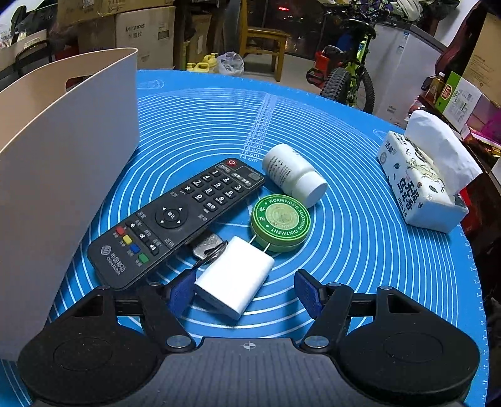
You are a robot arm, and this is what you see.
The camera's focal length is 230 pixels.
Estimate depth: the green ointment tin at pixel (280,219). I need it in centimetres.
~18.6 cm
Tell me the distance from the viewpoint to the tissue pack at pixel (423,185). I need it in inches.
~8.0 in
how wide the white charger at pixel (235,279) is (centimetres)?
~3.5 cm
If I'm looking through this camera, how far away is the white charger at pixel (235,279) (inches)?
~5.8 in
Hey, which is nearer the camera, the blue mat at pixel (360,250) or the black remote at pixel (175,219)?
the black remote
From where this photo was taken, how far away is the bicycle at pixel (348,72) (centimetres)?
~54.8 cm
